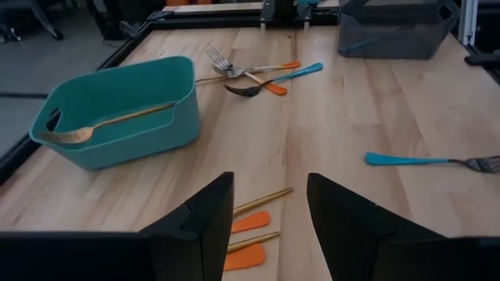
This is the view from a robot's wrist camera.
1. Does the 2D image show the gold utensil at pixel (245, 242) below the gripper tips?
yes
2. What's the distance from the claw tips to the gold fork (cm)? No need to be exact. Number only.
32
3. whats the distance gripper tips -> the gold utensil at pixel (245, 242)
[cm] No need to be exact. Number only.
18
